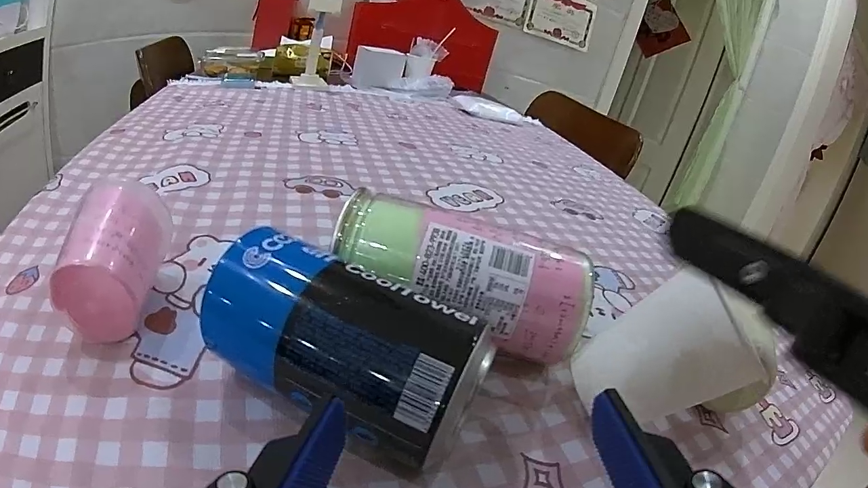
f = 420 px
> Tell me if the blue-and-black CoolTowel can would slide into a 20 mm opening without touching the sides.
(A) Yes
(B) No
B
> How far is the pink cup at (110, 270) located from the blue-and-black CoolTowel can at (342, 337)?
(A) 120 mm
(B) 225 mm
A
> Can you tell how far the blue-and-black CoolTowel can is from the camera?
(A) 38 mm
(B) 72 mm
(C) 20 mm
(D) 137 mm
D
